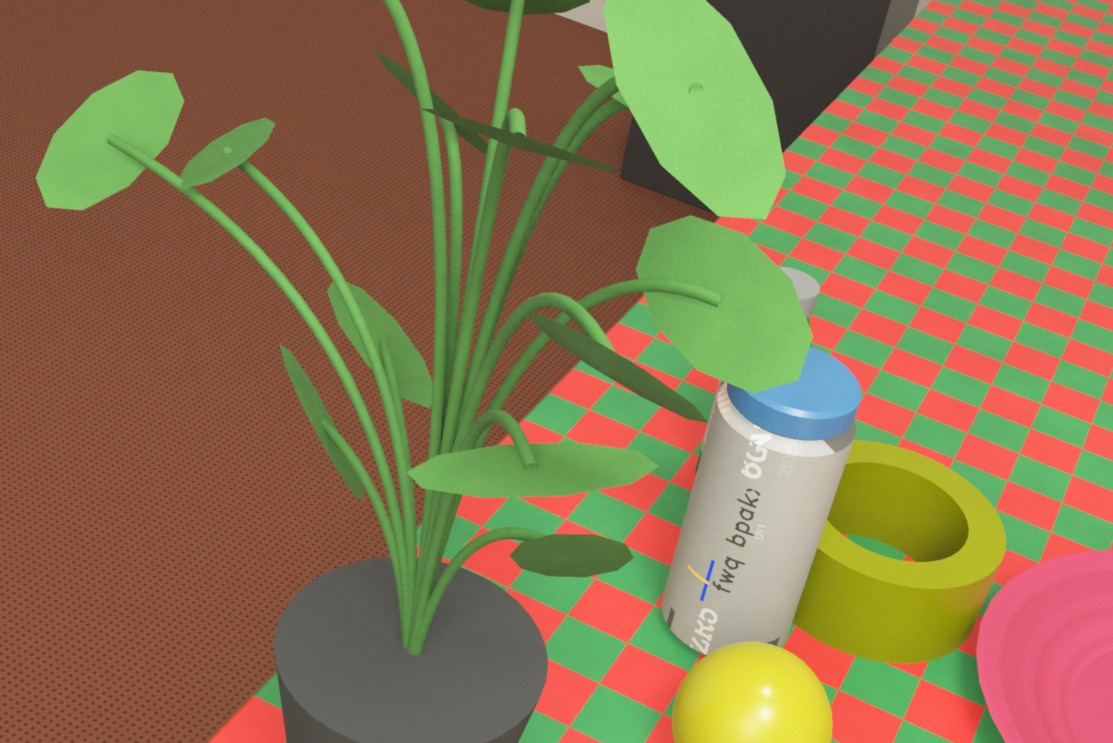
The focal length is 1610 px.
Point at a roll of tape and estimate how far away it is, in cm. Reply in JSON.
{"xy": [893, 592], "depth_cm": 74.3}
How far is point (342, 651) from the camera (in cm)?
58.6
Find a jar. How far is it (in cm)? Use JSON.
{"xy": [760, 506], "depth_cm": 69.1}
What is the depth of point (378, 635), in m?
0.595
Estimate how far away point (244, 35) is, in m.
3.056
